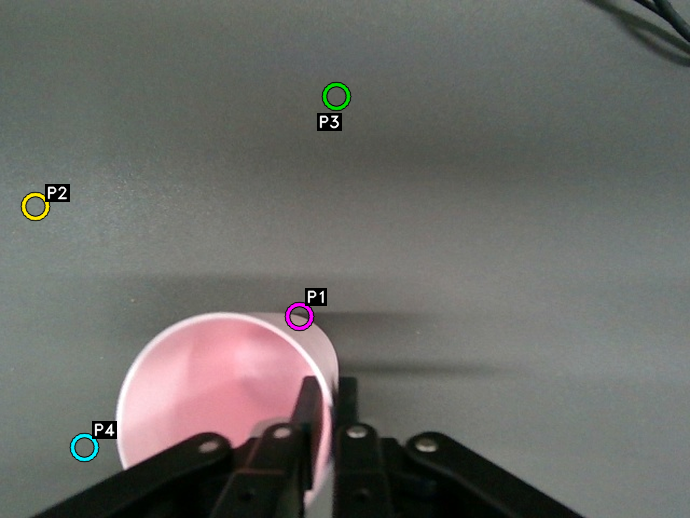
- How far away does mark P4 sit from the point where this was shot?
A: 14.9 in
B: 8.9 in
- B
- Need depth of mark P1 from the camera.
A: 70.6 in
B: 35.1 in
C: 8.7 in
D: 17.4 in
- C
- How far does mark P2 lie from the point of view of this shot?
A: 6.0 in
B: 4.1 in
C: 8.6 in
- C
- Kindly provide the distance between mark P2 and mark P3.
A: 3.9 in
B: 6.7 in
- B
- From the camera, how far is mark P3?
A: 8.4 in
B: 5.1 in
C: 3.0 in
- A
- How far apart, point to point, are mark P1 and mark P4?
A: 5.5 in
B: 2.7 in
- A
